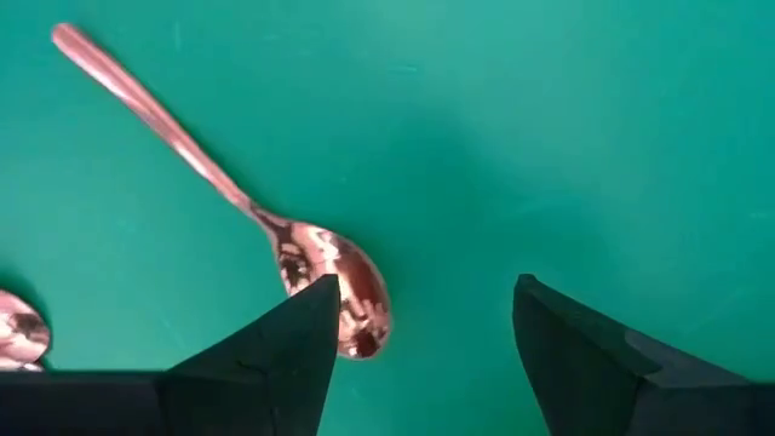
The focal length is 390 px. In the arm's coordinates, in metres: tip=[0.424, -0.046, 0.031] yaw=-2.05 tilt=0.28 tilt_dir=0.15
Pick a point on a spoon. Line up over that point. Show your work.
Spoon: pixel (316, 253)
Going straight down, the gripper lands at: (432, 260)
Error right in the image ≈ -0.040 m
Error up in the image ≈ 0.003 m
Image right, in the arm's axes = (cos(yaw), sin(yaw)) = (cos(-2.05), sin(-2.05)) = (-0.461, -0.887)
Image up, in the arm's axes = (-sin(yaw), cos(yaw)) = (0.887, -0.461)
Move = error right * image right + error up * image up = -0.040 * (-0.461, -0.887) + 0.003 * (0.887, -0.461) = (0.021, 0.034) m
Target = tip + move = (0.424, -0.046) + (0.021, 0.034) = (0.445, -0.012) m
Length of the move = sqrt(0.021^2 + 0.034^2) = 0.040 m
Lined up already (within 0.02 m)? 0.040 >= 0.02, so no
